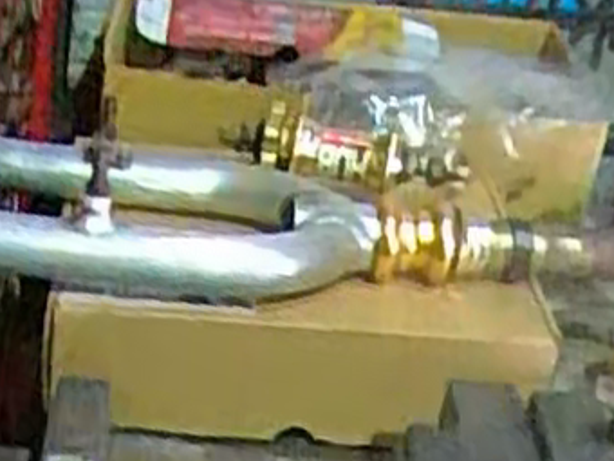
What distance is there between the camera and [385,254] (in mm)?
716

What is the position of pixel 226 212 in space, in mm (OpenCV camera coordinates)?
(-45, -10, 747)

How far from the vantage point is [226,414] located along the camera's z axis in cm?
70.0

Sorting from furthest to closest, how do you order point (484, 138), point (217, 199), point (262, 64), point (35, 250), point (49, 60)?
point (49, 60), point (262, 64), point (484, 138), point (217, 199), point (35, 250)

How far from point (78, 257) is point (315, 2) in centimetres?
37.0

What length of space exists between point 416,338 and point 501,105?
22.0 cm

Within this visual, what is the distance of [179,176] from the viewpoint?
2.449ft

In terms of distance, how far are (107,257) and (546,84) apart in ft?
1.125

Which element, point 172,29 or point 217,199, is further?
point 172,29

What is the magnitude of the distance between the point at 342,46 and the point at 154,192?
0.241 meters

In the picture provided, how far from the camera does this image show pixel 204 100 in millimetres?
844

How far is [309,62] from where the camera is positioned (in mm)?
936

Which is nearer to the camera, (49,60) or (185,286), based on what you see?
(185,286)

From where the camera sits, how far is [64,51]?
1055 millimetres

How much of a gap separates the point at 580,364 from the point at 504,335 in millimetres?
148

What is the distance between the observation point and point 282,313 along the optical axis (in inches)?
26.84

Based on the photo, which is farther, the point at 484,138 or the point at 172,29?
the point at 172,29

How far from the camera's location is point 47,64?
106.4cm

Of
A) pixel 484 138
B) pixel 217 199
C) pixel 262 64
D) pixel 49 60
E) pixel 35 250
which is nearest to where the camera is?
pixel 35 250

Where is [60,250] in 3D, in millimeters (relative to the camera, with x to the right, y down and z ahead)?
(-124, 10, 658)

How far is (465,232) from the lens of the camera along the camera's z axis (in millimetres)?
723

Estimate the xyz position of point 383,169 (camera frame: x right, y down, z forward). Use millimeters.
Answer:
(45, -36, 780)
